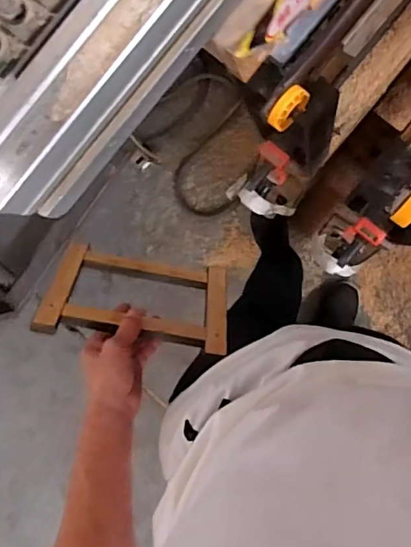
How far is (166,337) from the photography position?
689 mm

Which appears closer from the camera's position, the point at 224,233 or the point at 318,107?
the point at 318,107

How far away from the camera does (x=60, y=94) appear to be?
0.821 ft

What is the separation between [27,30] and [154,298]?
1.359m

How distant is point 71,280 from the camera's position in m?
0.712

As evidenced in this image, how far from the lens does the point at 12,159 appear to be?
0.858 feet

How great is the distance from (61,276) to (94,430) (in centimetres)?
23.7

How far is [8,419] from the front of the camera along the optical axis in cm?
184.5

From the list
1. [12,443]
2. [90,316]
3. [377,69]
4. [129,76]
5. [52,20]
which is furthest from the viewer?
[12,443]

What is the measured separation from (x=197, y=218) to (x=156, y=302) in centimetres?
28.8

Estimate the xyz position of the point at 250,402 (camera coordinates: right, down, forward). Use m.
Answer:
(0.040, 0.106, 0.444)

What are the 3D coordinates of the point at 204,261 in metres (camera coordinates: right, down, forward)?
(0.001, -0.046, 1.547)

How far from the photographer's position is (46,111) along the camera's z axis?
25.4 centimetres

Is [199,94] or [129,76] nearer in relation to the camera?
[129,76]

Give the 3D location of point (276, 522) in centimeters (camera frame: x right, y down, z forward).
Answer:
(3.6, 11.8, 26.0)

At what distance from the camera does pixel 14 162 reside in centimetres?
26.2

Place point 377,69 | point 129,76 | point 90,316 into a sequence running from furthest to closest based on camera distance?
1. point 377,69
2. point 90,316
3. point 129,76

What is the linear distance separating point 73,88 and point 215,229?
4.247 feet

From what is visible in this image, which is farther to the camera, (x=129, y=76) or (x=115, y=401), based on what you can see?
(x=115, y=401)

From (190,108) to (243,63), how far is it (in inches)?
47.48

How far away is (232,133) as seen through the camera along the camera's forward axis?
5.164 feet

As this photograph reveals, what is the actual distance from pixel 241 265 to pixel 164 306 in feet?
0.880

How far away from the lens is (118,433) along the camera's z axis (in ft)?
1.877
